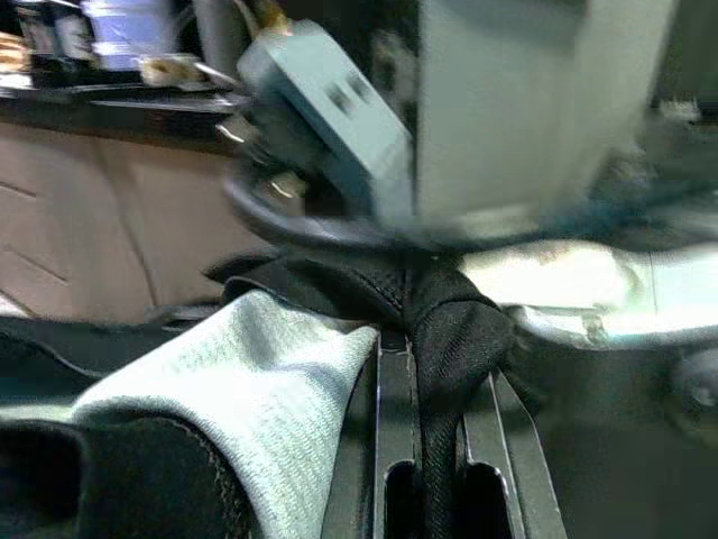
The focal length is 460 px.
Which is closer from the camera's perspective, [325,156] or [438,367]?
[438,367]

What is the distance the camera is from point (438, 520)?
6.4cm

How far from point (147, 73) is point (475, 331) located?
4.485 feet

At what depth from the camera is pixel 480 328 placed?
83mm

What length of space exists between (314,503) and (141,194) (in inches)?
34.45

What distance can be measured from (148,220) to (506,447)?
2.884ft

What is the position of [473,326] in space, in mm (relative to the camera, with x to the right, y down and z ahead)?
(20, 10, 83)

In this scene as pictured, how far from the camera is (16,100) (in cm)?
92.4

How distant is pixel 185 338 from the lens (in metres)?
0.097

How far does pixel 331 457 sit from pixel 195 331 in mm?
46

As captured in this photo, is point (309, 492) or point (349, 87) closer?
point (309, 492)

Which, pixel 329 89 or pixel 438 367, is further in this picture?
pixel 329 89

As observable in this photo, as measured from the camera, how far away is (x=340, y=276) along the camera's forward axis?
0.384 ft

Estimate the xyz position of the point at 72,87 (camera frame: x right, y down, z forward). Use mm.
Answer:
(-571, -358, 883)

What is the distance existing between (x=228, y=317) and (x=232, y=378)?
2.5 cm

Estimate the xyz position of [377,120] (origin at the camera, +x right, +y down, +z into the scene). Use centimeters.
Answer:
(0.4, -4.2, 12.9)

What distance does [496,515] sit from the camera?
0.061 meters

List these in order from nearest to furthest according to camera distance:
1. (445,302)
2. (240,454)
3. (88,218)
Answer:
1. (240,454)
2. (445,302)
3. (88,218)

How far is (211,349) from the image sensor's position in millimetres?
95

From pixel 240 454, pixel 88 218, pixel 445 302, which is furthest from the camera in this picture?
pixel 88 218

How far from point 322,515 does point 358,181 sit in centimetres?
8.1

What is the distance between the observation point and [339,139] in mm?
112

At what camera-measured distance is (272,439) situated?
0.067 metres
